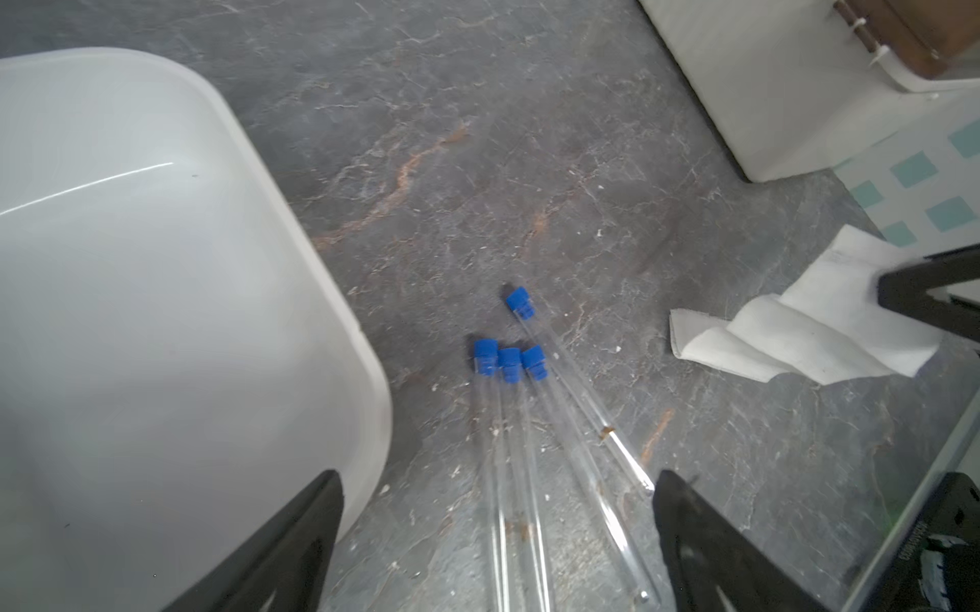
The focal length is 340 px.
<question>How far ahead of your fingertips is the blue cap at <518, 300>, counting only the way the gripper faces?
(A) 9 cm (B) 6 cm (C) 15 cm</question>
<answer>C</answer>
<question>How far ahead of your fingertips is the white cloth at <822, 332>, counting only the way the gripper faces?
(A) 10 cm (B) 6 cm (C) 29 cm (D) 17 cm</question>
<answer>A</answer>
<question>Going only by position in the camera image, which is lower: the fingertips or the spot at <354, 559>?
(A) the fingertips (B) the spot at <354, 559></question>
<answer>B</answer>
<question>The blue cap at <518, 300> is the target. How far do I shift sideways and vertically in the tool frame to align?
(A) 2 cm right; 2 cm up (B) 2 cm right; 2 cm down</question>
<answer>B</answer>
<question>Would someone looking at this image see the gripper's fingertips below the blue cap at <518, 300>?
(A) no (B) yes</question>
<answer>B</answer>
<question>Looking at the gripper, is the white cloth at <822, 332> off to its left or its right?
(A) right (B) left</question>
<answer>A</answer>
